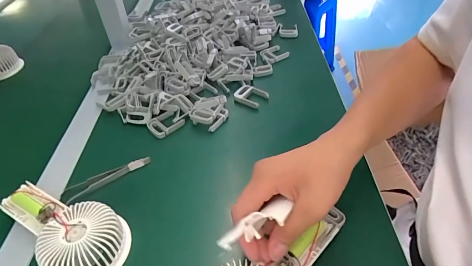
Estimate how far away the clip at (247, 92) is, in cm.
51.6
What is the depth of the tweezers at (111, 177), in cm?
40.5
